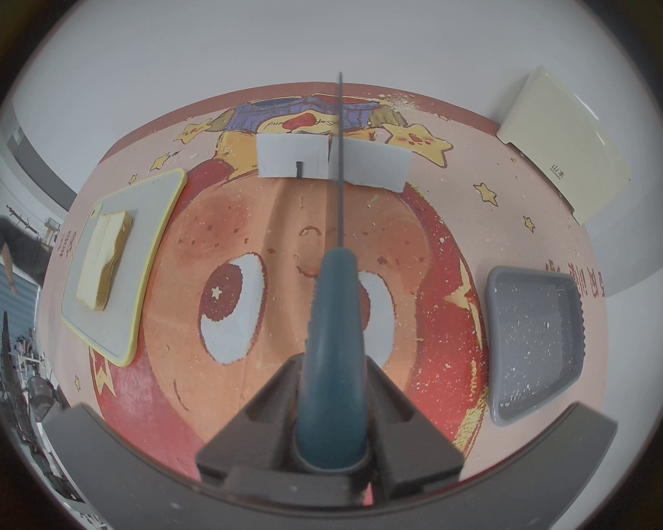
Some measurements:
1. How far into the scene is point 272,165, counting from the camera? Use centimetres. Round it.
I'd say 12 centimeters.
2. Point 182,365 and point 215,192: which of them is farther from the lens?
Point 215,192 lies farther out.
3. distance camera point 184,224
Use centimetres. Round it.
About 12 centimeters from the camera.
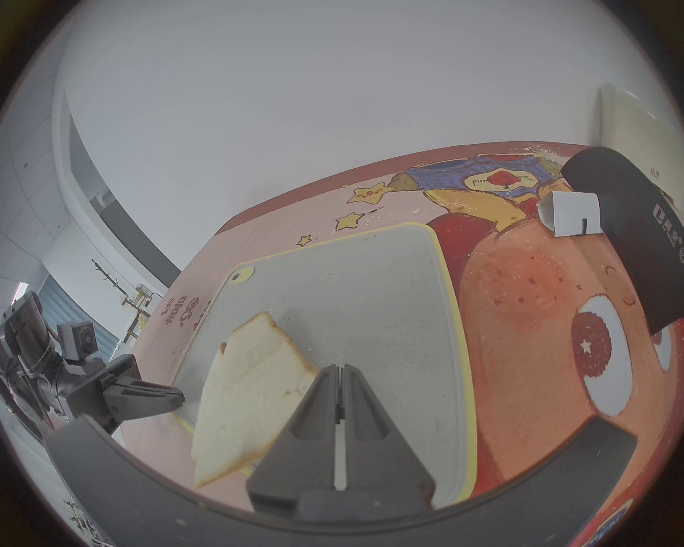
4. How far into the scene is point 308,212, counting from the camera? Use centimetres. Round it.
I'd say 28 centimeters.
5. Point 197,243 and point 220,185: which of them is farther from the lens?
Point 197,243 lies farther out.
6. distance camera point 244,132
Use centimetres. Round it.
About 35 centimeters from the camera.
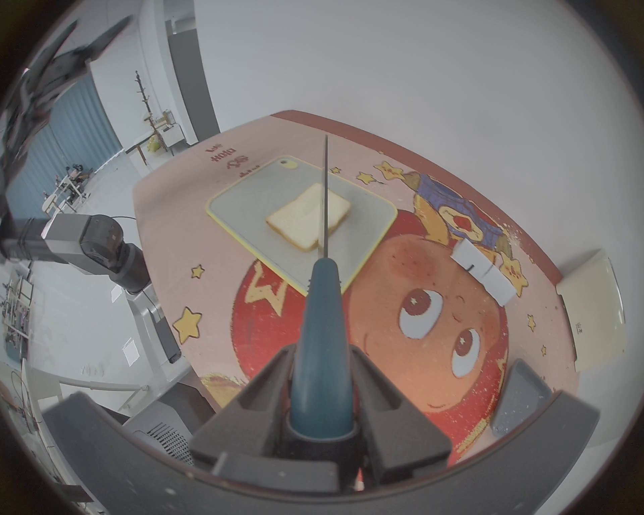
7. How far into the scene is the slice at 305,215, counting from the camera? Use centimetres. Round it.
I'd say 23 centimeters.
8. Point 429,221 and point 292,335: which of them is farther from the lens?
Point 429,221 lies farther out.
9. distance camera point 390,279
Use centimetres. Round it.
About 20 centimeters from the camera.
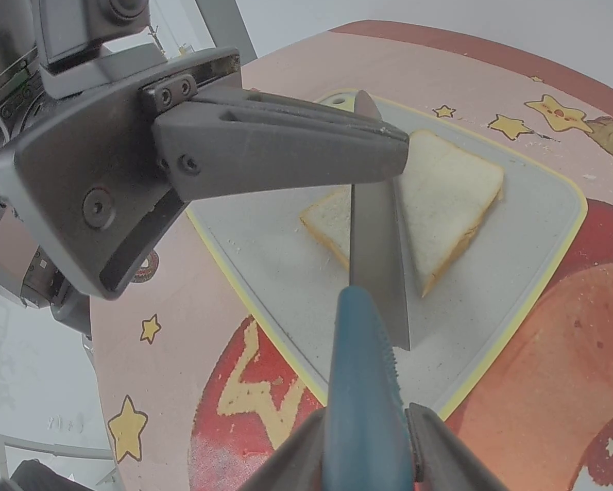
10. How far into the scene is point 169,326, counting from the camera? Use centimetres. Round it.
I'd say 17 centimeters.
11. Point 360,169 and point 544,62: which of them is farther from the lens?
Point 544,62 lies farther out.
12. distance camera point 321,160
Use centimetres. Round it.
About 8 centimeters from the camera.
